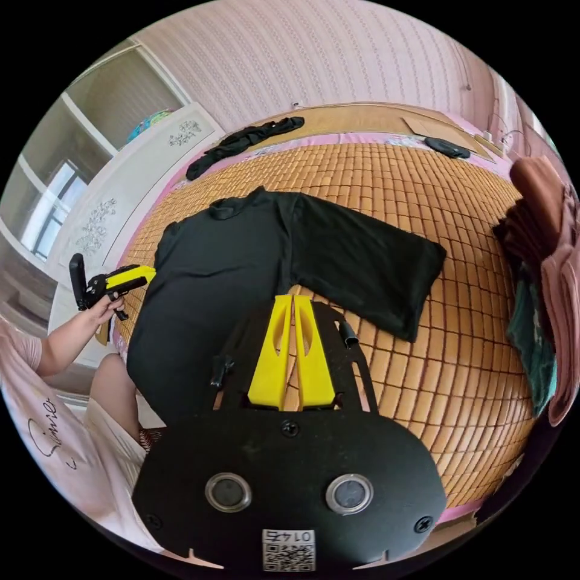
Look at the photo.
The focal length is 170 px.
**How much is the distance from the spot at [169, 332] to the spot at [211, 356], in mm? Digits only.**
143

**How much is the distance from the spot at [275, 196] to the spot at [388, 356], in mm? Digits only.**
391

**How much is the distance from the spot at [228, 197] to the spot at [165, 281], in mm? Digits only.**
298

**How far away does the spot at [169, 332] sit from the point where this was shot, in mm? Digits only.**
315

